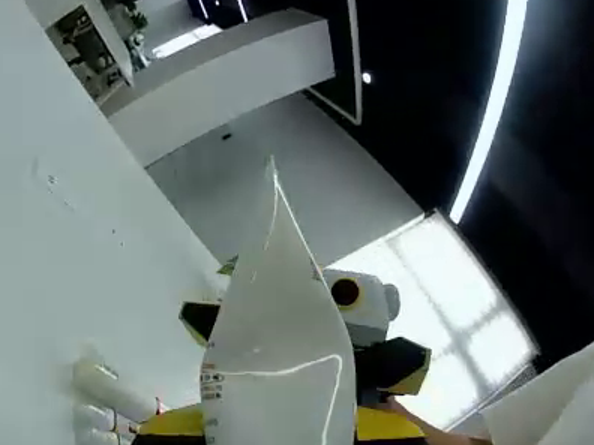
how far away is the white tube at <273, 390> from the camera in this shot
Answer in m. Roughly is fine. I'd estimate 0.07 m.
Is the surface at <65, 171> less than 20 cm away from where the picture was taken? no
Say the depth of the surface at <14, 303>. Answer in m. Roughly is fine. About 0.23 m.
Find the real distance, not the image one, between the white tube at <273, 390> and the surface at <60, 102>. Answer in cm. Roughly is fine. Close to 81 cm.
